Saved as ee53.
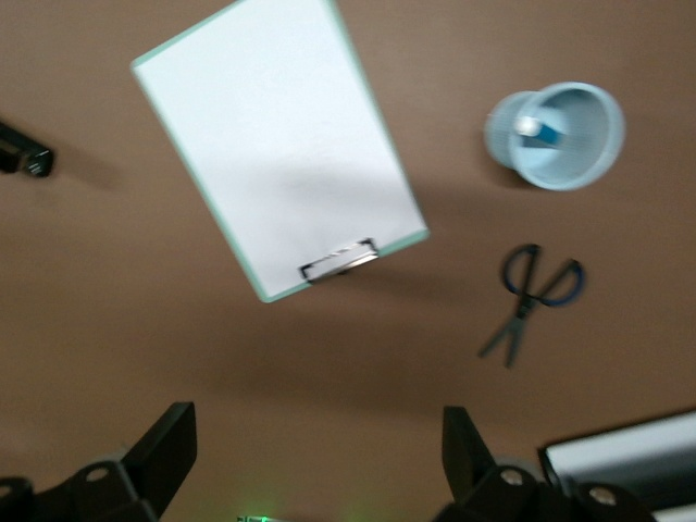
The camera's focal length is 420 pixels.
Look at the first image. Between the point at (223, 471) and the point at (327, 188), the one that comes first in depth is the point at (327, 188).
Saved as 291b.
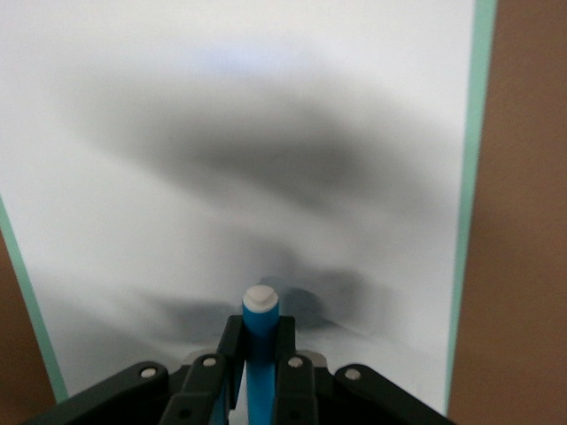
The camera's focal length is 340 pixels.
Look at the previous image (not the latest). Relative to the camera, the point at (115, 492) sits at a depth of 9.9 cm.
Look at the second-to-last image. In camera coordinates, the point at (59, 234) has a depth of 52.2 cm.
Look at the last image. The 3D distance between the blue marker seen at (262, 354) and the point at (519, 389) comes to 14.4 cm.
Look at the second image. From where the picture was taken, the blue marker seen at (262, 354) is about 14.7 cm away.
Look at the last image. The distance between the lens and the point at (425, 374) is 18.1 cm.
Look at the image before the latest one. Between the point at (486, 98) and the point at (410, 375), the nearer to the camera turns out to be the point at (486, 98).
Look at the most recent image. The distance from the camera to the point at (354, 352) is 17.8 cm.
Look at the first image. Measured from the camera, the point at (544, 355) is 53.6 cm away.
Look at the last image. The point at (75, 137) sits 15.1 cm from the camera.
